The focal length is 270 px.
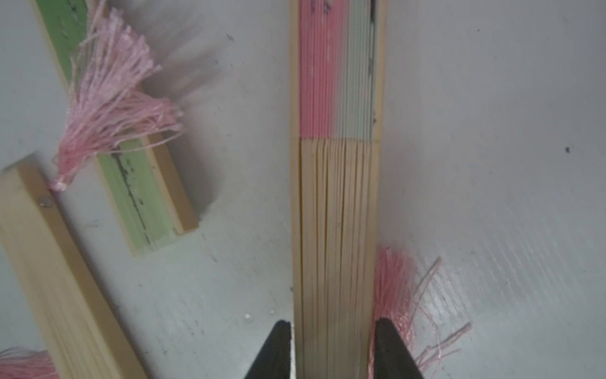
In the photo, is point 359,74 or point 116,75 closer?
point 359,74

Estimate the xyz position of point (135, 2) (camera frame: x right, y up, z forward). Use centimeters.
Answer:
(-6.9, 7.2, 10.9)

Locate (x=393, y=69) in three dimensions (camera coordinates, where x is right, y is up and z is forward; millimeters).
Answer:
(34, 42, 102)

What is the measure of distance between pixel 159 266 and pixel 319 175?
85 millimetres

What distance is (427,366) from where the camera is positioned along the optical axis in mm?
112

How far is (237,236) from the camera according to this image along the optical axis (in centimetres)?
11.5

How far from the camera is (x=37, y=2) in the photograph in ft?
0.34

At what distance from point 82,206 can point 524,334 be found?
18.8 cm

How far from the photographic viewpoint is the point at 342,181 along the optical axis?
80mm

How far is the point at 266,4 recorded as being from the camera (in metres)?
0.10

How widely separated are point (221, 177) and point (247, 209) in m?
0.02

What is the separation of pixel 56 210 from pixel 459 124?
0.17 meters

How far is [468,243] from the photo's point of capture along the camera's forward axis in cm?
10.5

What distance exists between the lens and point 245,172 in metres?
0.11

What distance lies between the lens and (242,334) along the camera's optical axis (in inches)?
4.69

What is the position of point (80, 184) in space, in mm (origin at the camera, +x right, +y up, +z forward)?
(-98, 2, 120)

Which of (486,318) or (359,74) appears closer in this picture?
(359,74)

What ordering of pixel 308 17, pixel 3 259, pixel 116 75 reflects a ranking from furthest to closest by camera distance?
pixel 3 259
pixel 116 75
pixel 308 17

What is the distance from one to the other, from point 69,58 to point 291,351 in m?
0.13

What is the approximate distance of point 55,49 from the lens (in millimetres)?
104

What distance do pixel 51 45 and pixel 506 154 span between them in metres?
0.18

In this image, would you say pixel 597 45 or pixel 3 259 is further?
pixel 3 259

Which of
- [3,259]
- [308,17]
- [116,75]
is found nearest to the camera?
[308,17]
